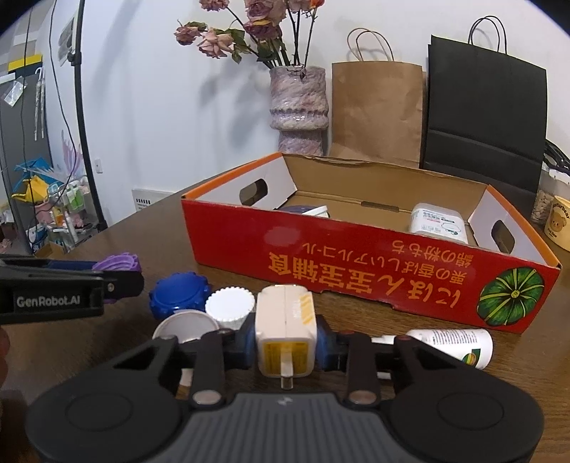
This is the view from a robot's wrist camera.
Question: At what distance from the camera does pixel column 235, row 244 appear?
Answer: 22.9 centimetres

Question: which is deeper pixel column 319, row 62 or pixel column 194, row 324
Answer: pixel column 319, row 62

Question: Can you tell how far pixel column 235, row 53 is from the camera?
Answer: 44.7 centimetres

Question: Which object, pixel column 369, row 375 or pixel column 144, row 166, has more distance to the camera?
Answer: pixel column 144, row 166

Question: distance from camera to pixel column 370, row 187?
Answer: 38.3 centimetres

